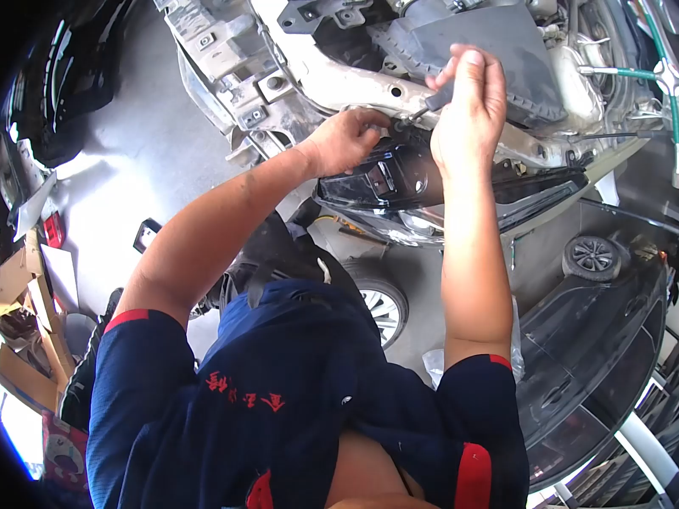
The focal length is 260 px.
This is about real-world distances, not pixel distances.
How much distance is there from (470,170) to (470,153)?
0.061 feet

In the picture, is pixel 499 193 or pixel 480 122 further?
pixel 499 193

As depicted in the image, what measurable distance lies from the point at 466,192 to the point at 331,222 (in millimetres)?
1155

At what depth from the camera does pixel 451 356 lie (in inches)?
12.12

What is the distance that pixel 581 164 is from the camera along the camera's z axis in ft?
1.183

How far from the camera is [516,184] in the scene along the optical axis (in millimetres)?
390

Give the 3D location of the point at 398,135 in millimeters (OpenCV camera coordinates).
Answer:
(89, -189, 373)

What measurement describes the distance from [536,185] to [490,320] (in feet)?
1.002

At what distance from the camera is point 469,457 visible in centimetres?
13.1

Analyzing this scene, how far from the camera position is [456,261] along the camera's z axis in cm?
27.9

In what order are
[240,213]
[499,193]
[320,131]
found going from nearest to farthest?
[240,213] < [320,131] < [499,193]

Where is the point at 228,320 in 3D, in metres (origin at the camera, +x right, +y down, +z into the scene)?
(-0.221, 0.126, 0.467)

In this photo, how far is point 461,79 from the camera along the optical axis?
17.3cm

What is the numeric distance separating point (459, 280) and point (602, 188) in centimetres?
309.5

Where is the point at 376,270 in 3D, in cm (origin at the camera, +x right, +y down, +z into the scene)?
(22.1, 9.3, 153.3)

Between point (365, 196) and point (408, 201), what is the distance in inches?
2.95

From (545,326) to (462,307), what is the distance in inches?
70.75

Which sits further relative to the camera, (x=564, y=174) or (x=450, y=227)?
(x=564, y=174)

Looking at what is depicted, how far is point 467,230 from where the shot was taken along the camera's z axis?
0.844ft

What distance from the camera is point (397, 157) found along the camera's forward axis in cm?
39.1

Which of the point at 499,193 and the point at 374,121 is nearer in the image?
the point at 374,121

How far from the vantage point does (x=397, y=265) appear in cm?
160.4

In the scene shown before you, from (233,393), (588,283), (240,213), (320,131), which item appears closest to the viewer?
(233,393)
